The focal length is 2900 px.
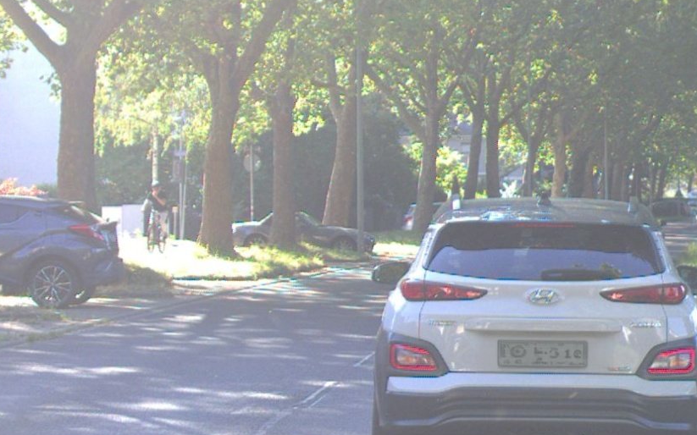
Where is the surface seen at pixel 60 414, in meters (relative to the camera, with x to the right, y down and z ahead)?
(-2.04, 1.39, 20.72)

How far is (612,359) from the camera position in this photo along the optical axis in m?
14.4

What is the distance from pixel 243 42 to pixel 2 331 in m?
30.2

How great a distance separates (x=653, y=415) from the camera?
14.4m

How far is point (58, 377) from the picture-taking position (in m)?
25.1

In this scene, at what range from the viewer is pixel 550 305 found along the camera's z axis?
1449 centimetres

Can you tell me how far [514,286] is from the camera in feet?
48.0

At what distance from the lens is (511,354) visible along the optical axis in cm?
1425

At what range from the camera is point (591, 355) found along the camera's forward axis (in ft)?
47.3

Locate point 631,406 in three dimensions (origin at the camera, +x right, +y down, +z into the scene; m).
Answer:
(1.40, 0.94, 14.39)

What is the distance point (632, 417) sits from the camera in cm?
1435

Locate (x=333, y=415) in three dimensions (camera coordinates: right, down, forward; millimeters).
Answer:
(-109, 1415, 20906)

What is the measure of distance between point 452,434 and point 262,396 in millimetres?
8502

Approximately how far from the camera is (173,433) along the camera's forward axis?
1925 cm
